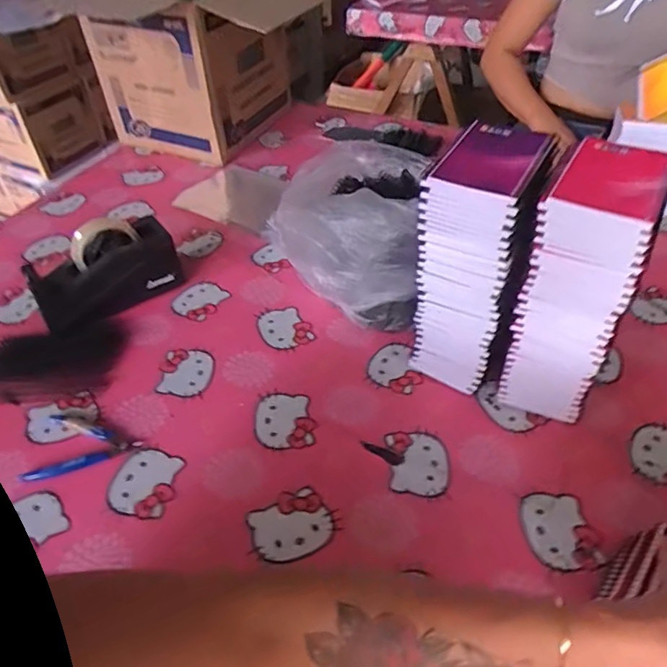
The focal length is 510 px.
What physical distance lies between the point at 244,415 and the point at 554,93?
99.1cm

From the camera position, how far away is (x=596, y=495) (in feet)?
1.780

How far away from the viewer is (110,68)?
1.095 metres

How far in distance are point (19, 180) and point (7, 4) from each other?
0.736 metres

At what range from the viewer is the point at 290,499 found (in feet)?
1.815

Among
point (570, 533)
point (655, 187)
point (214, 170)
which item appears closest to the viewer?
point (655, 187)

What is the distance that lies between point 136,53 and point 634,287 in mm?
998

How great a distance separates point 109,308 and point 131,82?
60.4cm

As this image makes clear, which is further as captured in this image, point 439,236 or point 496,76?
point 496,76

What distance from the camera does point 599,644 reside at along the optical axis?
0.306 metres

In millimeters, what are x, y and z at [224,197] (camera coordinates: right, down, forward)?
(-217, -270, 1017)

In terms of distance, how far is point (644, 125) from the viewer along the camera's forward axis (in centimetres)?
83.5

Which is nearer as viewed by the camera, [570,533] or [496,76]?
[570,533]

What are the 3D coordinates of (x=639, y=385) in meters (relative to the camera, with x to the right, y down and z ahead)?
(0.389, 0.066, 0.649)

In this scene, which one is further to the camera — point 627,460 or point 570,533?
point 627,460

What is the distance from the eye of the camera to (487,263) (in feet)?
1.618

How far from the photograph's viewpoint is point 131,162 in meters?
1.091

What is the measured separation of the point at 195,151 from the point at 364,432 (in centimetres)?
80.7

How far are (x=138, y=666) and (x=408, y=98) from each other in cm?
261.2

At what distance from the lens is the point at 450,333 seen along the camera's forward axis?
1.944ft

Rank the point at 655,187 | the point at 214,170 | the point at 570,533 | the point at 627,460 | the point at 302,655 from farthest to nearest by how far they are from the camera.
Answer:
the point at 214,170 > the point at 627,460 > the point at 570,533 > the point at 655,187 > the point at 302,655

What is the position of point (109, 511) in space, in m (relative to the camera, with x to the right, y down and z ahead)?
(-0.241, 0.191, 0.550)

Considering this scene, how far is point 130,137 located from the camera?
3.877 ft
